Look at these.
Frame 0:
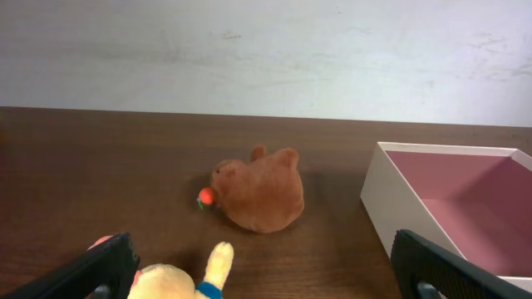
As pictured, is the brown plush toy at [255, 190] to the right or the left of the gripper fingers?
left

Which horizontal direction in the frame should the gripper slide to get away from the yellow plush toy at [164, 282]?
right

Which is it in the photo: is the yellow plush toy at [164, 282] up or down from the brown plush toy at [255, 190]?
down

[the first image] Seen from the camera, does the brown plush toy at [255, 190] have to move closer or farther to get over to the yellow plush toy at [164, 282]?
closer

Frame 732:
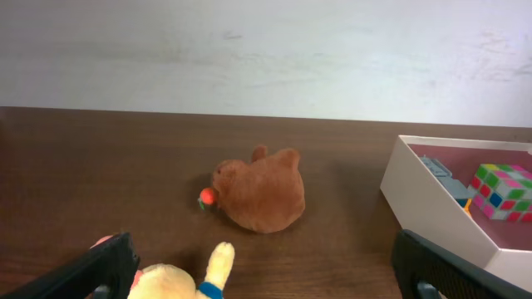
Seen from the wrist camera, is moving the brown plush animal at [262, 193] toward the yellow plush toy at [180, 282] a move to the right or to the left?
left

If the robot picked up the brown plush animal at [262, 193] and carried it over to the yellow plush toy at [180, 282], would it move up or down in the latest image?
down

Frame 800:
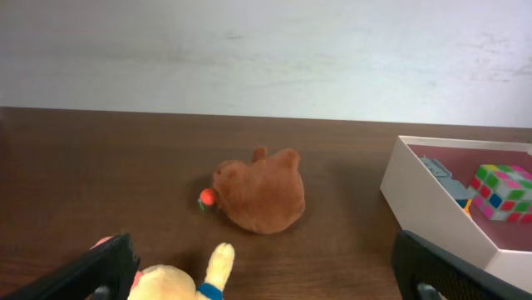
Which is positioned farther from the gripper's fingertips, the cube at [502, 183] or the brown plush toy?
cube

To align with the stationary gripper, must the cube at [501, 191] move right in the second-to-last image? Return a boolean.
False

